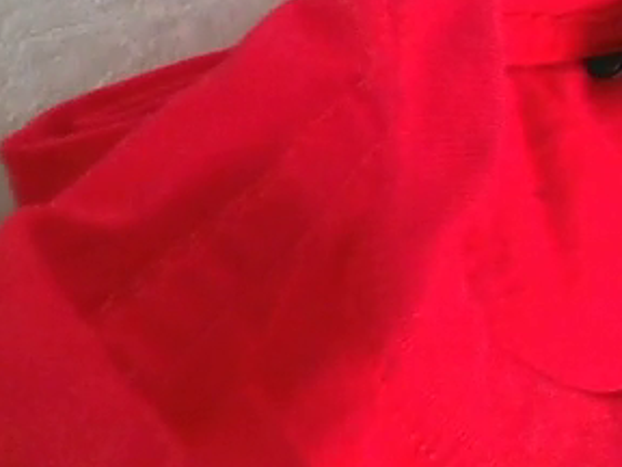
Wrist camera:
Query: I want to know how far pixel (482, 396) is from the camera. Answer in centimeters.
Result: 13.1 centimeters, roughly.
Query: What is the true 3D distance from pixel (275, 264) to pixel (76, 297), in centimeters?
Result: 2.4 centimeters
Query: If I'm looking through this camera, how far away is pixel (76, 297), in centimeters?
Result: The camera is 8.8 centimeters from pixel (76, 297).
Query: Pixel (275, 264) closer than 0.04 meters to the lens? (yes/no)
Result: no
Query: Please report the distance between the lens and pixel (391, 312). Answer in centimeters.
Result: Its depth is about 11.2 centimeters.
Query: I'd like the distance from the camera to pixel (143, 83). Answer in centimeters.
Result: Roughly 10.4 centimeters.
